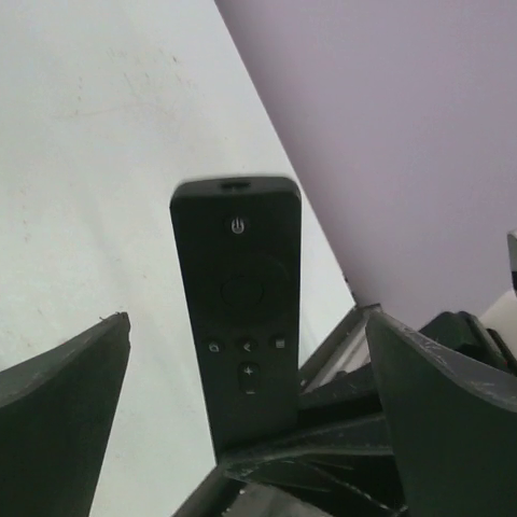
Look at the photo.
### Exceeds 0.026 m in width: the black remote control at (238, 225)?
Yes.

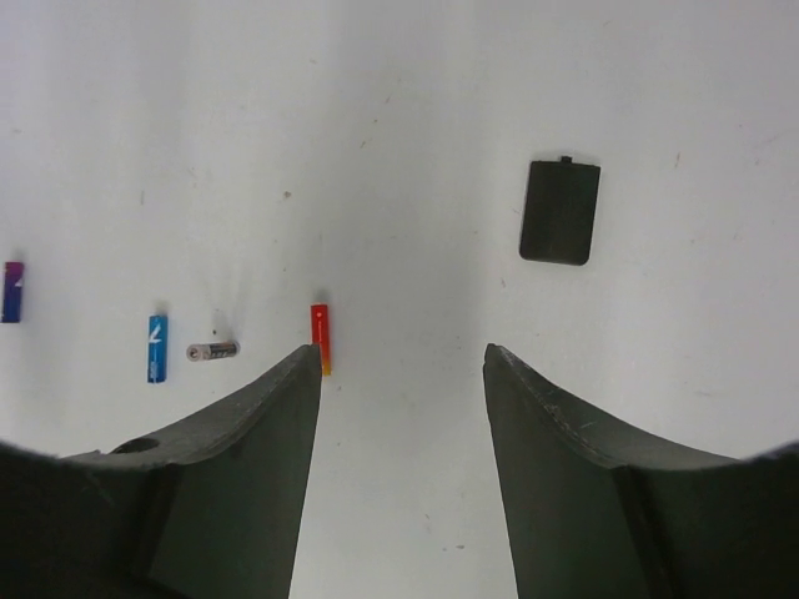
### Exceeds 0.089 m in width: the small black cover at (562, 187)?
No.

